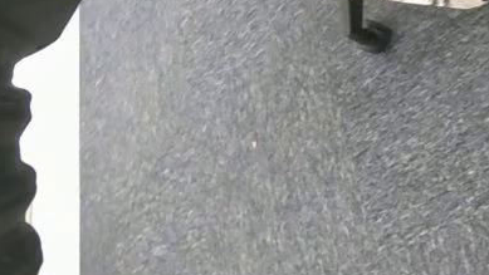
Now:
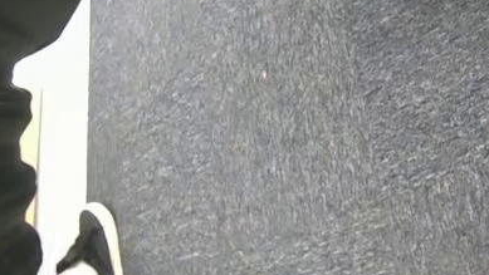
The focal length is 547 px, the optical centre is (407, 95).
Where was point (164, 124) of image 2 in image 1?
[156, 202]
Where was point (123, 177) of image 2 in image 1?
[117, 260]
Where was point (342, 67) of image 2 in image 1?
[330, 130]
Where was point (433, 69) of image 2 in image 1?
[417, 126]
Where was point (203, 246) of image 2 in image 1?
out of view
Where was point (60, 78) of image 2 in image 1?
[51, 164]
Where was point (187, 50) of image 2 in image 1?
[177, 126]
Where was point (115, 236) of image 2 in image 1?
out of view
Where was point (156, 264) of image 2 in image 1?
out of view
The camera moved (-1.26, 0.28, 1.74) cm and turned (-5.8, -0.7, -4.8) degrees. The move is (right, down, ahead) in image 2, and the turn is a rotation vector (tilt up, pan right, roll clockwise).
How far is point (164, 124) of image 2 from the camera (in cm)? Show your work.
Match in image 1: (156, 202)
Lens distortion: small
Without the rotation = (156, 202) rotated by (5.8, 0.7, 4.8) degrees = (161, 124)
Disparity in x = 161 - 164 = -3 px, too small to triangulate
Estimated depth ≈ 139.4 cm
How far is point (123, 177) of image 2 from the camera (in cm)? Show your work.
Match in image 1: (117, 260)
Lens distortion: small
Without the rotation = (117, 260) rotated by (5.8, 0.7, 4.8) degrees = (122, 177)
Disparity in x = 122 - 123 = -1 px, too small to triangulate
Estimated depth ≈ 152.3 cm
